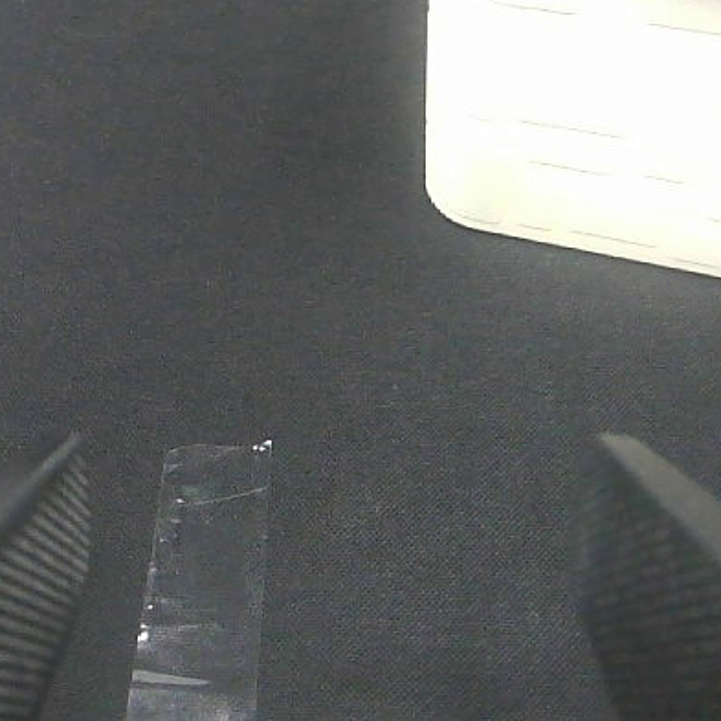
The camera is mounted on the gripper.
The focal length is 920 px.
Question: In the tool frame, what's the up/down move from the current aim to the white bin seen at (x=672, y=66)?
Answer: Up 1.9 cm.

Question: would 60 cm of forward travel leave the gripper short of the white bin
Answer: No.

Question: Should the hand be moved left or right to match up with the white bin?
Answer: Right.

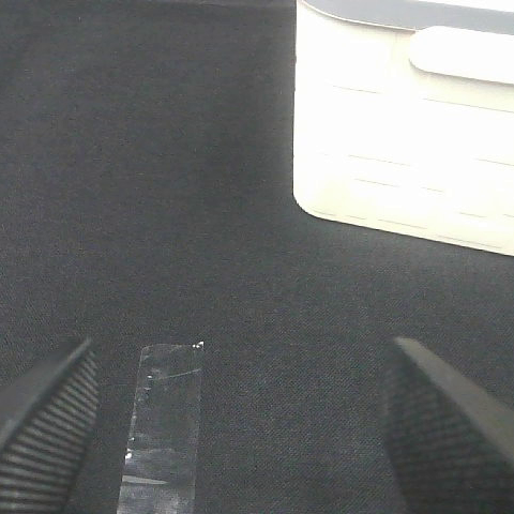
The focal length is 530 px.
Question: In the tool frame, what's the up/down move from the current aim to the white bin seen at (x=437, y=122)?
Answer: Up 1.9 cm.

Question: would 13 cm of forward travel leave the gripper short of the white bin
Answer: Yes.

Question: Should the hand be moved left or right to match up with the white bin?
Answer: Right.

